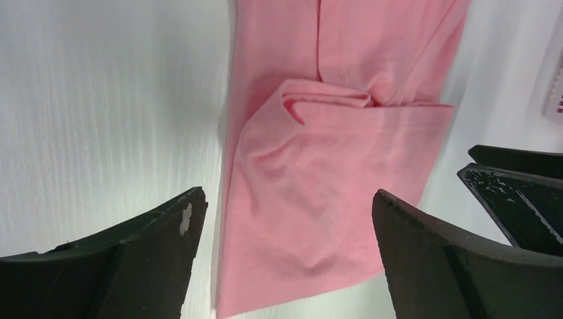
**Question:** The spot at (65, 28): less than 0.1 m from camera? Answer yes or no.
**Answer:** no

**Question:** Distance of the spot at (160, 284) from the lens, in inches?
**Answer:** 3.9

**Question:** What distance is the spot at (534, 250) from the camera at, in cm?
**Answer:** 19.4

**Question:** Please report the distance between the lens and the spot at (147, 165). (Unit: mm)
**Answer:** 182

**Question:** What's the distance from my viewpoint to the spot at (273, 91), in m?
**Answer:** 0.204

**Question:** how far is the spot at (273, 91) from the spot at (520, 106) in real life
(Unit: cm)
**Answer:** 39.6

